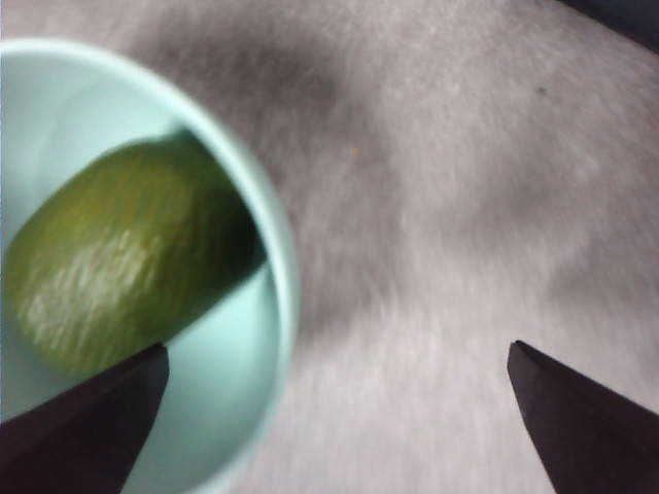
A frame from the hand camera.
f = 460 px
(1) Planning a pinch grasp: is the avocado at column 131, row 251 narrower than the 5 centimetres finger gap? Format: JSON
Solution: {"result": false}
